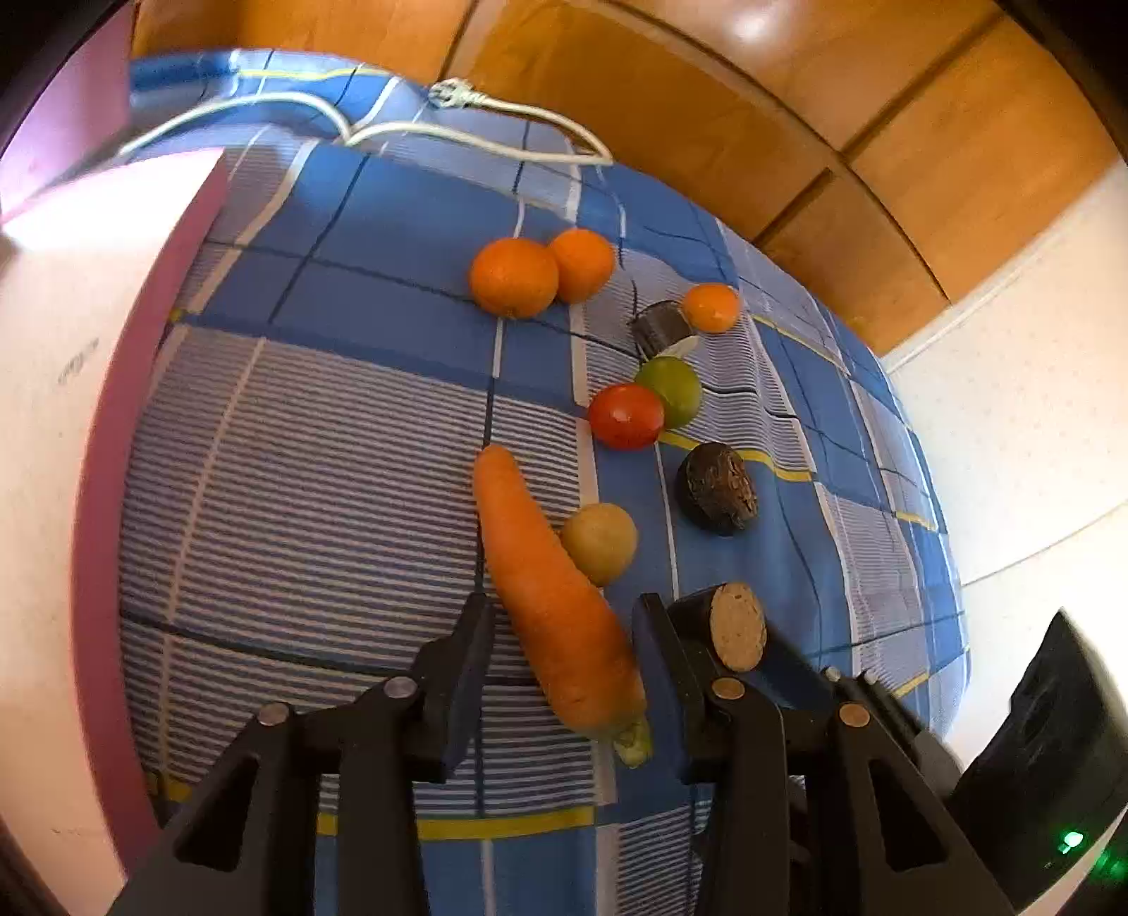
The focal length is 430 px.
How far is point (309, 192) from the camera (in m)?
0.155
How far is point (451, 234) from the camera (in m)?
0.188
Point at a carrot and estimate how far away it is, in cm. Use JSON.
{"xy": [573, 640], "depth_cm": 11.0}
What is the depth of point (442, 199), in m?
0.193
